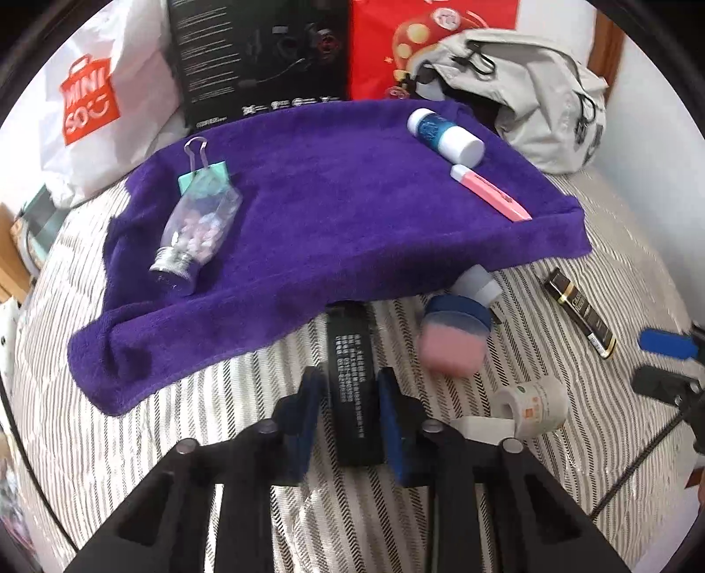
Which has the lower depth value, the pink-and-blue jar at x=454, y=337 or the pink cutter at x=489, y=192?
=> the pink-and-blue jar
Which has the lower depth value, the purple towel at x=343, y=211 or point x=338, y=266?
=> point x=338, y=266
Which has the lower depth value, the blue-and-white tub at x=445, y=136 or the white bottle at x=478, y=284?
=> the white bottle
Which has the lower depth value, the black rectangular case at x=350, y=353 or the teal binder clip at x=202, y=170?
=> the black rectangular case
